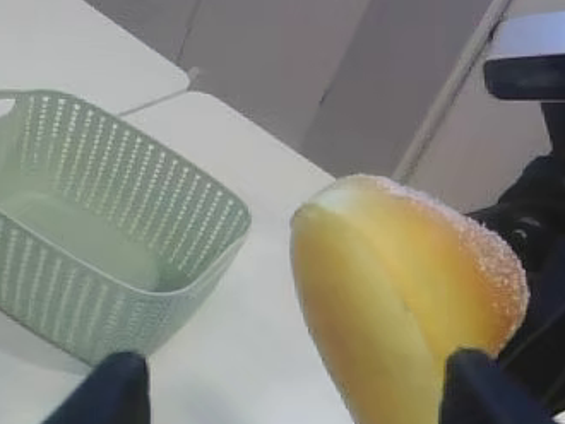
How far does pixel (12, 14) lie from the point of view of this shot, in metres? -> 0.899 m
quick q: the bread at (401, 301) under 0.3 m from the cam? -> yes
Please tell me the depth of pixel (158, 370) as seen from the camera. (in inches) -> 23.3 in
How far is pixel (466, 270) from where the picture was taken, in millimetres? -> 216 mm
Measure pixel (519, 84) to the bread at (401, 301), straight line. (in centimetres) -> 13.3 cm
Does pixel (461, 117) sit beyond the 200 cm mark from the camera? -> no
